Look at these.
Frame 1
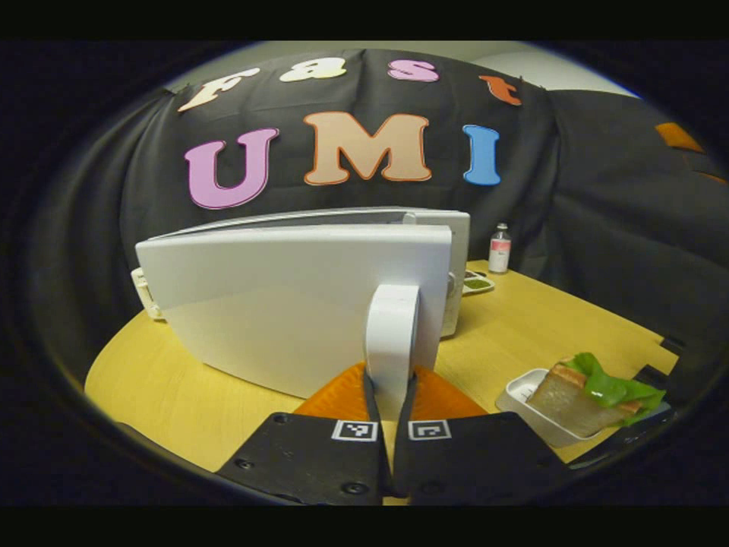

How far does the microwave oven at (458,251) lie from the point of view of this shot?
roughly 11.5 in
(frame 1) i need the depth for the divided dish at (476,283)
roughly 22.6 in
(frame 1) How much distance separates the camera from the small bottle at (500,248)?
roughly 25.5 in
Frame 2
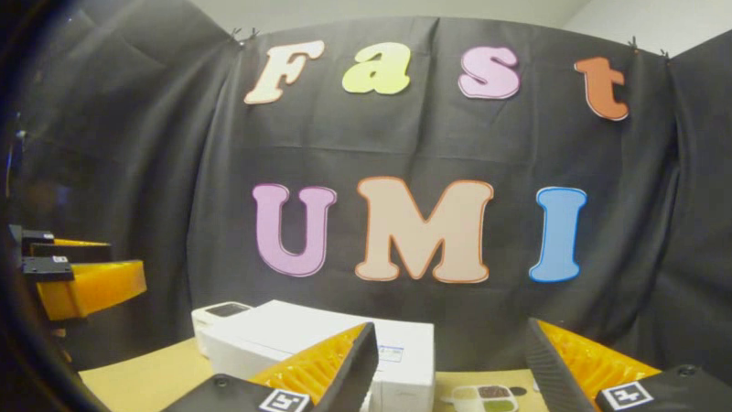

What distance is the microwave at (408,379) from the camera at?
roughly 15.2 in
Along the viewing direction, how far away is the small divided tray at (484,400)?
roughly 22.4 in
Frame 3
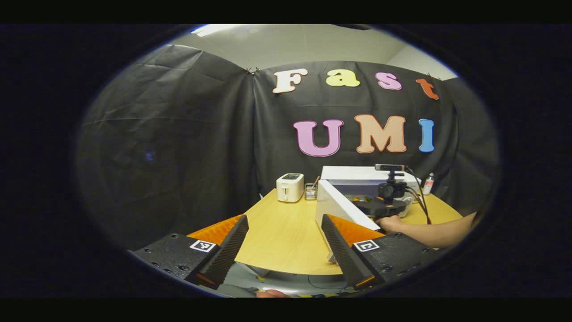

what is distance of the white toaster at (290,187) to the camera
roughly 29.1 in
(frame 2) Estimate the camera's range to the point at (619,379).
roughly 2.2 in
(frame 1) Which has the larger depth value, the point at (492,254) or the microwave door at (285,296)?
the point at (492,254)
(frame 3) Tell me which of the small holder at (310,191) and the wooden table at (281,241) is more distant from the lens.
the small holder
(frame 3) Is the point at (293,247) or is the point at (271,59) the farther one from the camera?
the point at (271,59)
